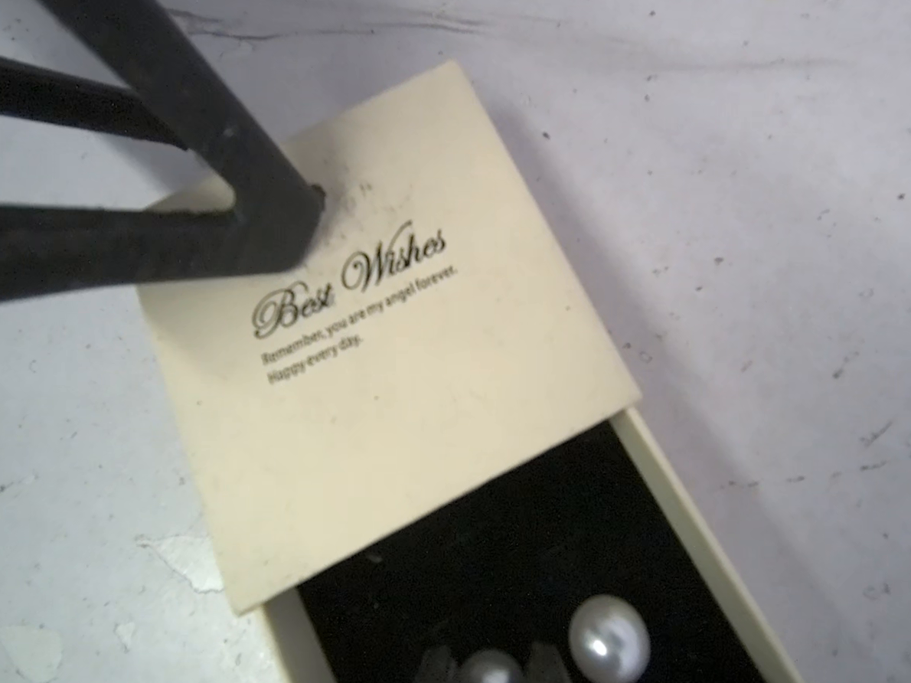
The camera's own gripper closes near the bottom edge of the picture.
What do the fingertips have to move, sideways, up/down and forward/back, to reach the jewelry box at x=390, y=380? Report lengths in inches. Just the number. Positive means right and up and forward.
-0.7, 1.7, 1.0
